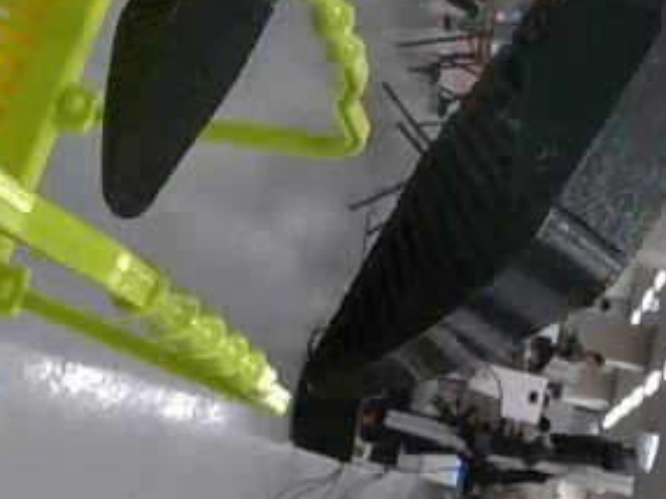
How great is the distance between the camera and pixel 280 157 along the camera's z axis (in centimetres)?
352.6

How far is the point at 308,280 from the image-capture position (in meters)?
4.205

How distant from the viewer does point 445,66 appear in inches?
222.17

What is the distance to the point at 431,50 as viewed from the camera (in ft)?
18.868

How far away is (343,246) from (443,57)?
4.894 ft

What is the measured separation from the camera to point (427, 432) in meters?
4.384

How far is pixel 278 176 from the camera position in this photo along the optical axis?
353.4 centimetres

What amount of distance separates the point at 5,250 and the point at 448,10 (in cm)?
591.8

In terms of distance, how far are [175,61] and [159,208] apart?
7.919 feet

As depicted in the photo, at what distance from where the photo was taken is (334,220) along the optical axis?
14.591 feet

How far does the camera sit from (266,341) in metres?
3.808

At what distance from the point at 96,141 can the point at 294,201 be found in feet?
5.336

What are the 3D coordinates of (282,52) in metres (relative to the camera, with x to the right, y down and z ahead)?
(-0.187, -0.716, 3.328)

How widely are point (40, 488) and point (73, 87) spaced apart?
210.6cm

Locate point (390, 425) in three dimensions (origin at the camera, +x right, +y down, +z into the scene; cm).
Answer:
(26.4, 84.6, 446.4)

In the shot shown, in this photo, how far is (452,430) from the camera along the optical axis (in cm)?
434.8

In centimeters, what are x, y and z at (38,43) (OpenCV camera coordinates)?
(-13.0, -9.1, 39.2)
